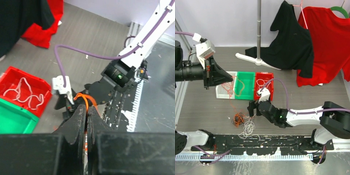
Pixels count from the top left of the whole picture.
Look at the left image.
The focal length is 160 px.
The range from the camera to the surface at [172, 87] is seventy-four centimetres.
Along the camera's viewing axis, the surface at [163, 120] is sixty-six centimetres out.
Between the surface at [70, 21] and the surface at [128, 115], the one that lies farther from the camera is the surface at [70, 21].
